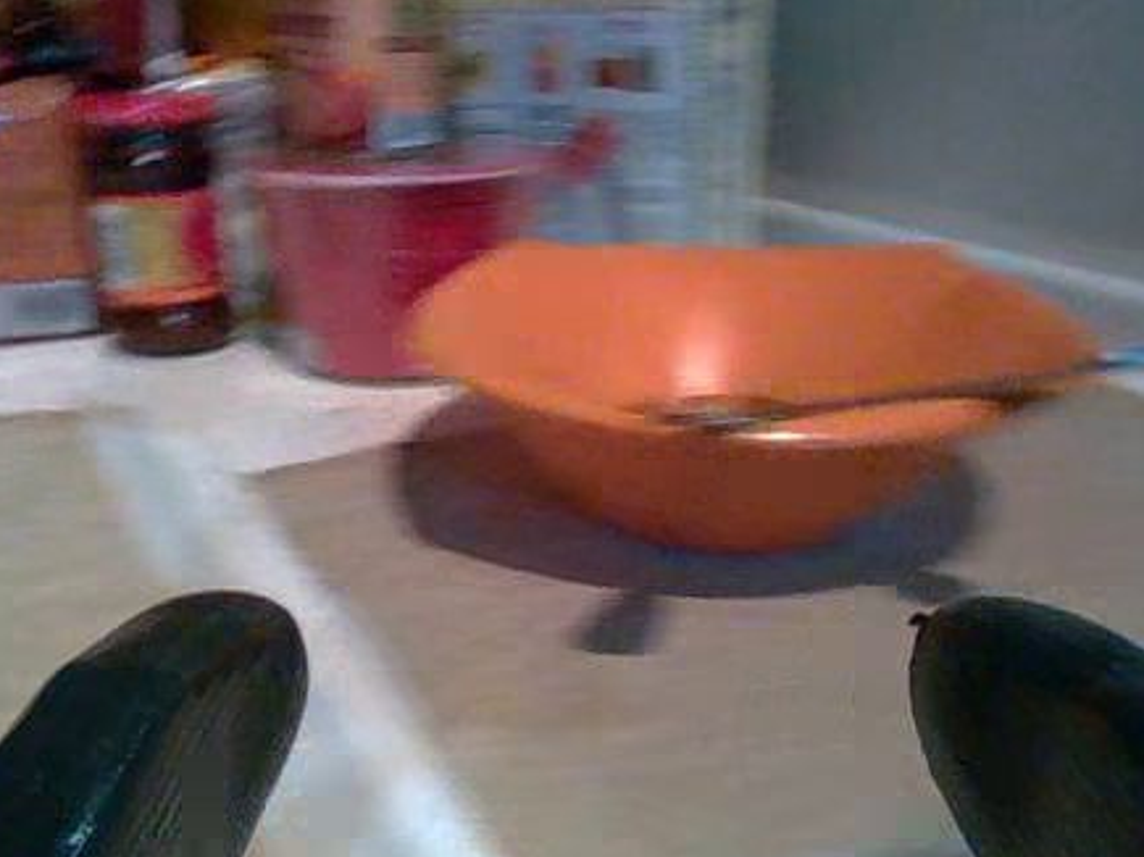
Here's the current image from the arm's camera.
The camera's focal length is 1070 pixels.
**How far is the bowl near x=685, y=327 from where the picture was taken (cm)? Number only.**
38.7

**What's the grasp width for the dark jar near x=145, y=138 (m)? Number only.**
0.053

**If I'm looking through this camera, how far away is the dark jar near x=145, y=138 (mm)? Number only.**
451

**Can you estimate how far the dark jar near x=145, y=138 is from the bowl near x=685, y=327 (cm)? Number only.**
24.8

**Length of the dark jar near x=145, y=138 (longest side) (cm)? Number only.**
11.2

